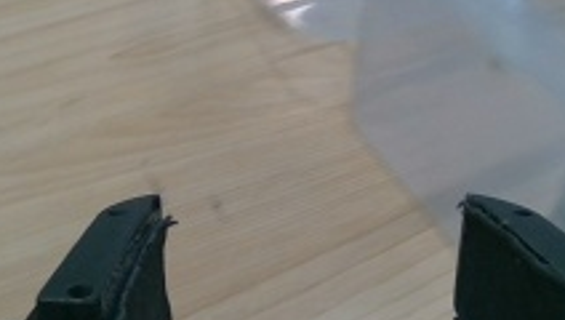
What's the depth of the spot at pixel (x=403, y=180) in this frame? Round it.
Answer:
25 centimeters from the camera.
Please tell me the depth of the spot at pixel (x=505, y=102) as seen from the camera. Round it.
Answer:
That's 18 centimeters.
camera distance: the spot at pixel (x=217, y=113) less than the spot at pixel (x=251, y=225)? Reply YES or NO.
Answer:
NO.
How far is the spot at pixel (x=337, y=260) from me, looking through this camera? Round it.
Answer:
The depth is 22 centimeters.
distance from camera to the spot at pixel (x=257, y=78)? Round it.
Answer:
About 30 centimeters.
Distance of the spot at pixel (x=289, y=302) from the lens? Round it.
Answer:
Its depth is about 21 centimeters.
